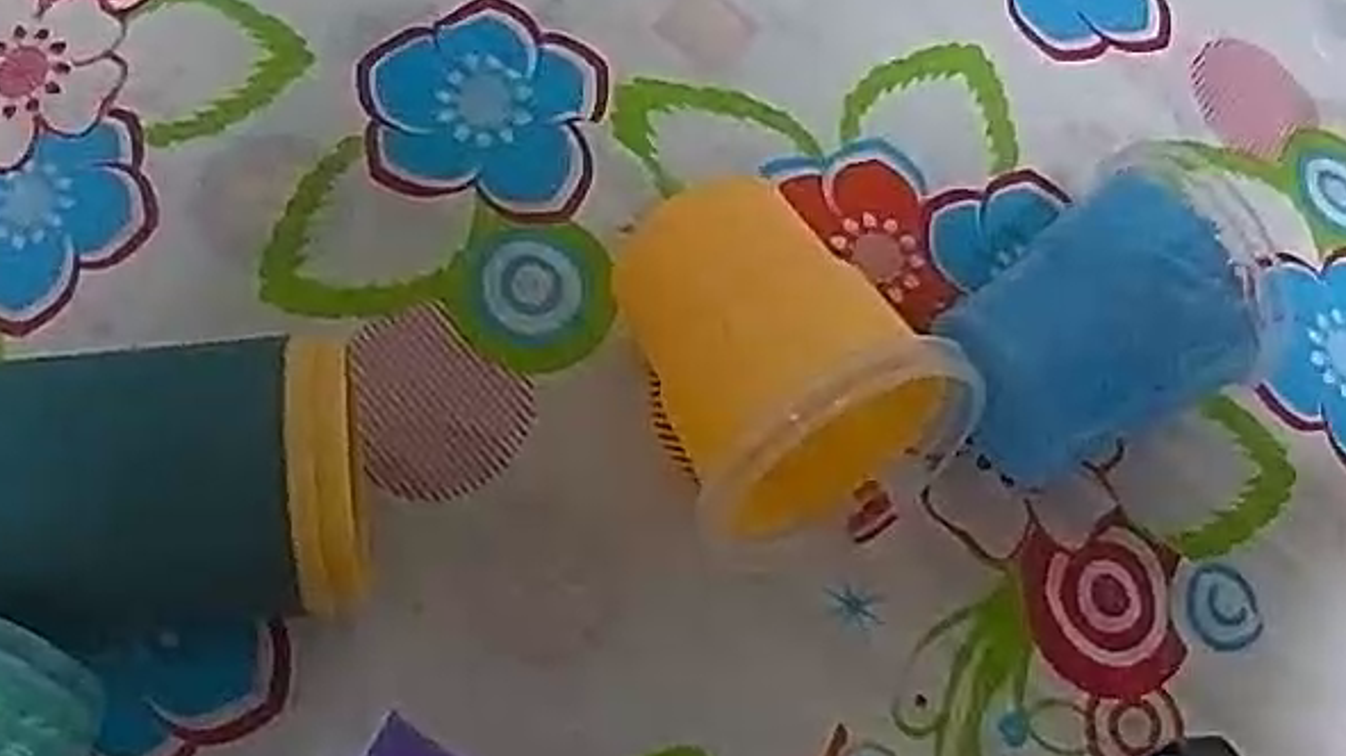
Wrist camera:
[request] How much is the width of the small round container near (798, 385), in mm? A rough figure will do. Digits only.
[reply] 59
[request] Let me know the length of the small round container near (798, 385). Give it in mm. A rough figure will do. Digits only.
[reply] 87
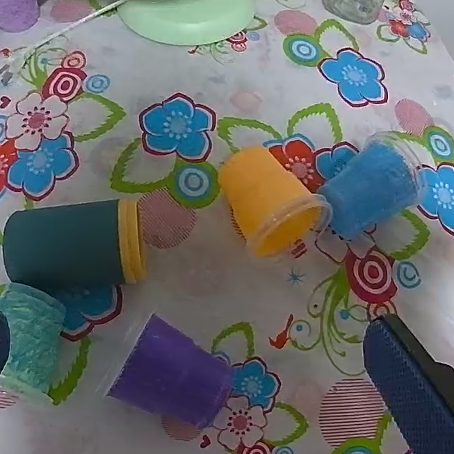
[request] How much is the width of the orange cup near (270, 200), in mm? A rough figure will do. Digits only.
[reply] 59
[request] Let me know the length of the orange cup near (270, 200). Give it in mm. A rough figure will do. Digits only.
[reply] 88
